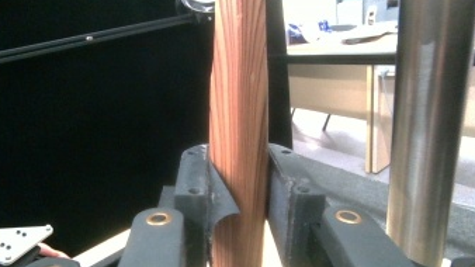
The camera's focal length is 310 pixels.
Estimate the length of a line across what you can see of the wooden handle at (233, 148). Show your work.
Actual size ≈ 1.8 cm
Edge pixels: (208, 148), (266, 148)
Size in the image = 266 - 208 = 58 px
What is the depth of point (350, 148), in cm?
186.5
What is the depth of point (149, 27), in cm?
120.1
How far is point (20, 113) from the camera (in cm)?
104.4
